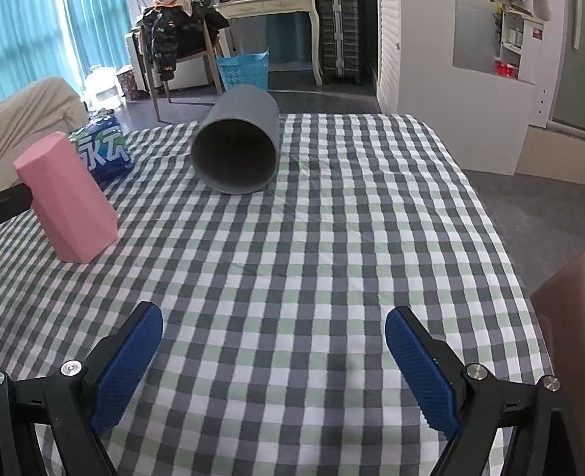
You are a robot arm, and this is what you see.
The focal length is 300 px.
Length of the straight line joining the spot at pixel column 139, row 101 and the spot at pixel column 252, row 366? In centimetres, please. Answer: 277.4
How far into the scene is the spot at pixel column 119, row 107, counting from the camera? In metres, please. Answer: 2.242
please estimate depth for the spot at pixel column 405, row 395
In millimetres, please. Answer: 129
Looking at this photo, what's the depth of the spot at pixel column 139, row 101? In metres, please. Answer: 2.234
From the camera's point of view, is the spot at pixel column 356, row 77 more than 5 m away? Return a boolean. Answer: False
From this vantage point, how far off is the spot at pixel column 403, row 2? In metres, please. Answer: 0.732
